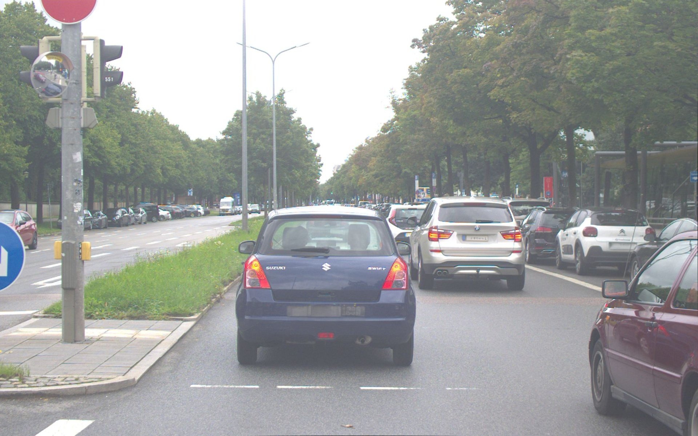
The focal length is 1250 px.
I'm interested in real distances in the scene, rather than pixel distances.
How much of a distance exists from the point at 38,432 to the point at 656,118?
75.7 ft

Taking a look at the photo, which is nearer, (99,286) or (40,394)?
(40,394)

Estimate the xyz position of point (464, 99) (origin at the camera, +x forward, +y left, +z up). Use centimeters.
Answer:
(5004, -474, 455)

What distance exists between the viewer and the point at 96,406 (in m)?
9.30

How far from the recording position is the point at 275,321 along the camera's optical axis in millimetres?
10799

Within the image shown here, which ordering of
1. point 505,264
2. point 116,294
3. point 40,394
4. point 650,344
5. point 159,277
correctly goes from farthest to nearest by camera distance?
point 505,264 → point 159,277 → point 116,294 → point 40,394 → point 650,344

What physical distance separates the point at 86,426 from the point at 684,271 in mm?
4145

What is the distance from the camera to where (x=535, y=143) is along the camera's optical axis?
49.1 meters

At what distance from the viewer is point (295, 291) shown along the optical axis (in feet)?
35.6

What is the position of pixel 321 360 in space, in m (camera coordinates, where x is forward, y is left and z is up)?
(10.81, 0.22, -1.27)

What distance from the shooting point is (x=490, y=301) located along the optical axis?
65.1 feet

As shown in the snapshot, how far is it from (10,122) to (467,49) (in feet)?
72.6

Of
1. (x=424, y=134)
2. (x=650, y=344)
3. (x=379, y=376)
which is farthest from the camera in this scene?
(x=424, y=134)

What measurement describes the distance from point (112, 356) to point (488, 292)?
1080cm

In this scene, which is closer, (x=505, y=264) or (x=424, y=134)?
(x=505, y=264)

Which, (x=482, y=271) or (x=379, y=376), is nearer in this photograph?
(x=379, y=376)

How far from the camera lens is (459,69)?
158 ft

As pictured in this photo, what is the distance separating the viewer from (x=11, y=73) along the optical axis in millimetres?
58049

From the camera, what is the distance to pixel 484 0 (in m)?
47.9

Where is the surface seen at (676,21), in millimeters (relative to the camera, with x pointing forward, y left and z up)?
(26017, -6893, 3988)

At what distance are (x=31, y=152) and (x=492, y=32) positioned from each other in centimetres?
3656

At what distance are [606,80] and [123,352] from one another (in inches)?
678

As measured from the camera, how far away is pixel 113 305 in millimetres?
15647
